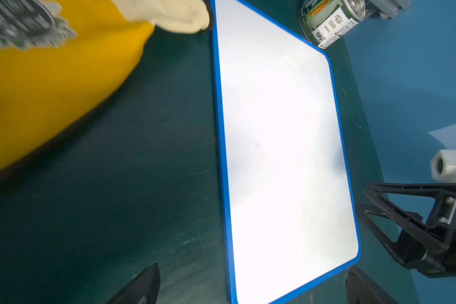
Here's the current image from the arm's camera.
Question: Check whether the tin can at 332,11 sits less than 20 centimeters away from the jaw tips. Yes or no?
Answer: No.

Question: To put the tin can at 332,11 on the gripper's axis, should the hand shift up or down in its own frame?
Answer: Up.

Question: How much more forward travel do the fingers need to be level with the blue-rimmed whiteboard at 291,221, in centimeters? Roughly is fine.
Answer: Approximately 8 centimeters.

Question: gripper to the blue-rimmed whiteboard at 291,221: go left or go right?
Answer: Right.

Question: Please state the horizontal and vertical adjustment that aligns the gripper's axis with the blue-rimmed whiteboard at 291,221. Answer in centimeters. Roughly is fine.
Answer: 4 centimeters right and 6 centimeters down.

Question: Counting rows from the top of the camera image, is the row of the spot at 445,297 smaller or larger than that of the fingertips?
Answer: Larger.

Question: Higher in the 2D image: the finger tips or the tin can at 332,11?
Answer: The tin can at 332,11.

